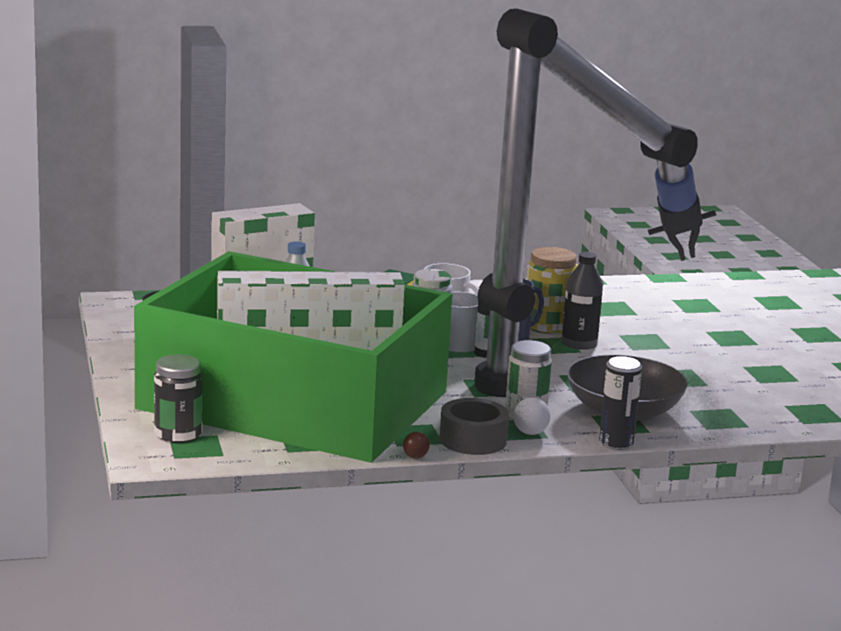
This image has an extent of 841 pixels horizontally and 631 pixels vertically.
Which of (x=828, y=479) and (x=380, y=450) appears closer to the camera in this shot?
(x=380, y=450)

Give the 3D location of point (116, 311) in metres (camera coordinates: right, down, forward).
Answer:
(-0.537, -0.007, 3.040)

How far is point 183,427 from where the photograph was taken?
2.534 m

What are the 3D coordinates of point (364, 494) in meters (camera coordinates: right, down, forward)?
(-0.139, 0.449, 4.308)

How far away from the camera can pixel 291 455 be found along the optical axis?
8.297ft

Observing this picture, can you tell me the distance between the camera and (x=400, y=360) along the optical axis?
8.384ft

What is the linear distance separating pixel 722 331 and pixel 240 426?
0.978 meters

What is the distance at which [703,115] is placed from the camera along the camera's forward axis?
18.275 feet

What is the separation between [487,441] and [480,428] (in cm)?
2.4

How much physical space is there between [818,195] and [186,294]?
11.556 feet

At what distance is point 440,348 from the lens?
271.4cm

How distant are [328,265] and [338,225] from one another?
134mm

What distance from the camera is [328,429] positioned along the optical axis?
2.530 meters

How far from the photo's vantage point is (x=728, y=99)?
18.277 ft

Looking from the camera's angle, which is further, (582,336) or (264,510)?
(264,510)

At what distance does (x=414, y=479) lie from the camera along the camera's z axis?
2531 mm

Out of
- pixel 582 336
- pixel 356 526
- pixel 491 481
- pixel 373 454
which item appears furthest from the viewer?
pixel 491 481
